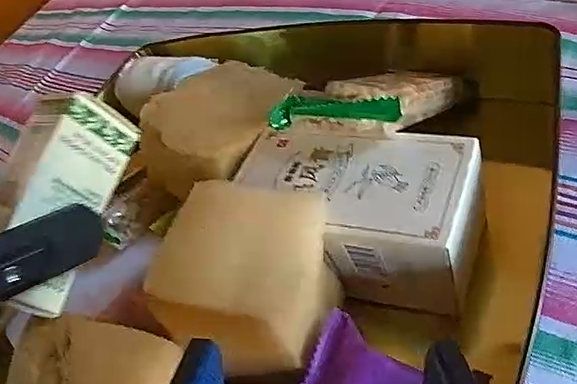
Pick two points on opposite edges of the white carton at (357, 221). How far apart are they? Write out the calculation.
Actual size ≈ 6.4 cm
Endpoints: (354, 296), (362, 135)
Apparent size = √((362 − 354)² + (296 − 135)²) = 161 px
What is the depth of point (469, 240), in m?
0.202
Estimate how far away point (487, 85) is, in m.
0.264
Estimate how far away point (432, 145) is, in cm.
19.9
